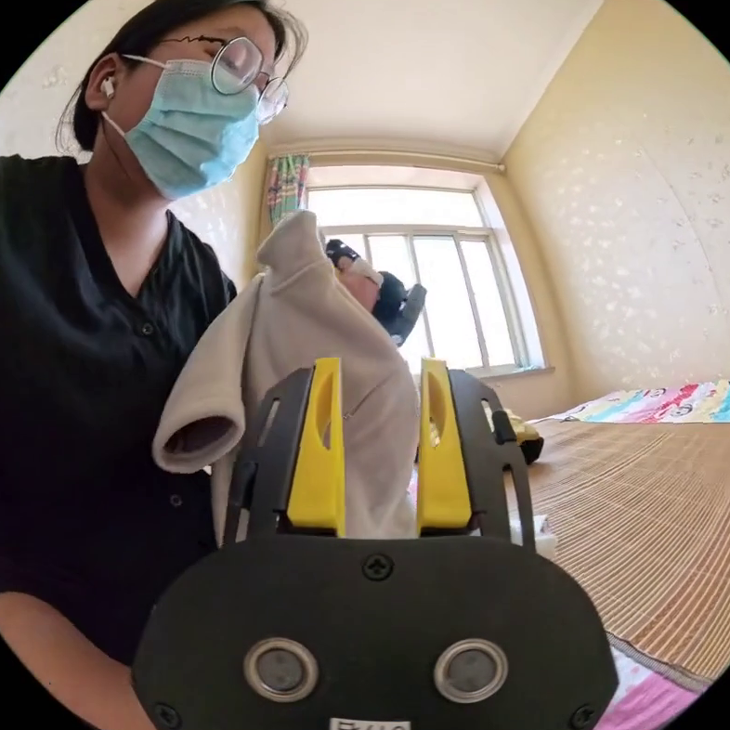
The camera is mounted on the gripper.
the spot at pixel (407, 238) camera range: 2.441 m
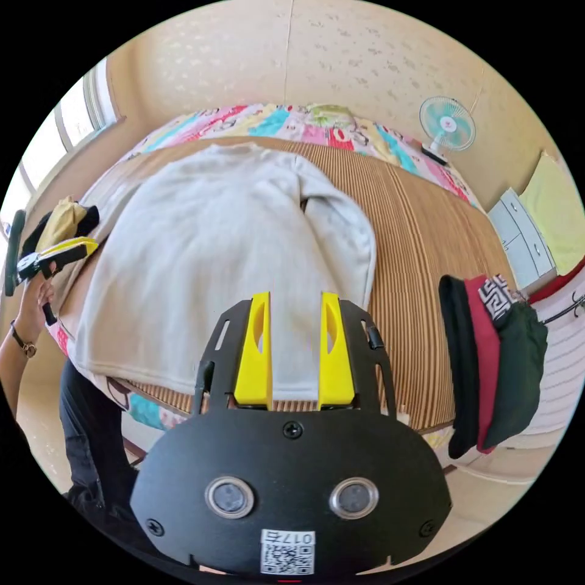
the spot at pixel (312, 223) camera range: 0.343 m
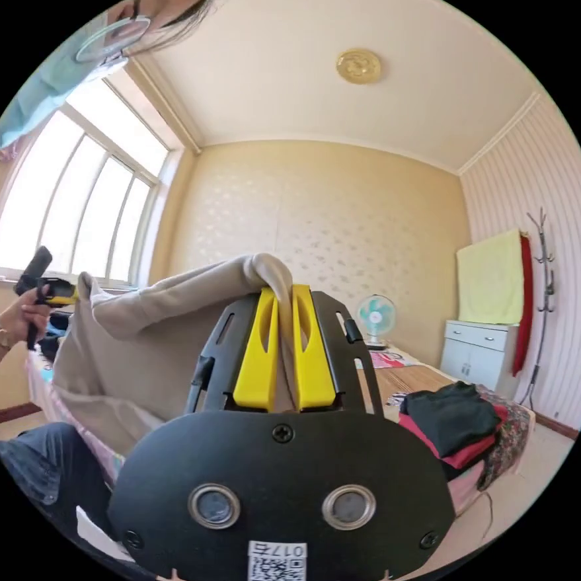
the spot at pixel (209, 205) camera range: 2.371 m
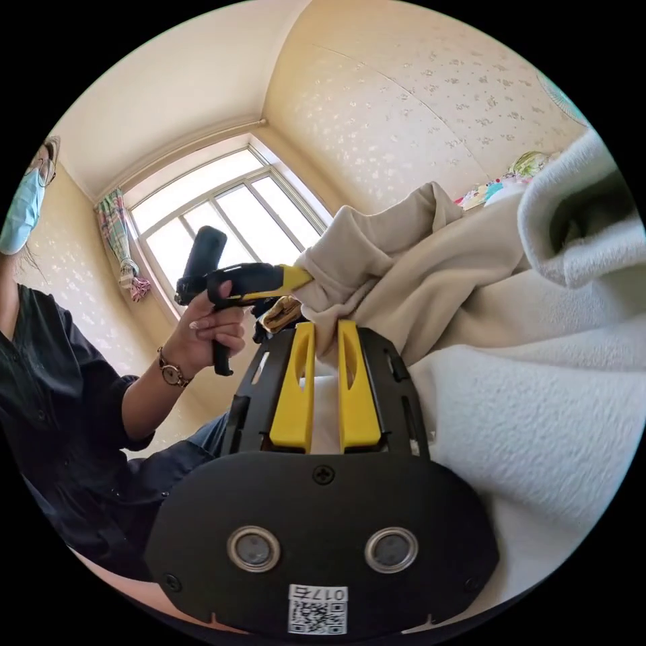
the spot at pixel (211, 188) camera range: 1.827 m
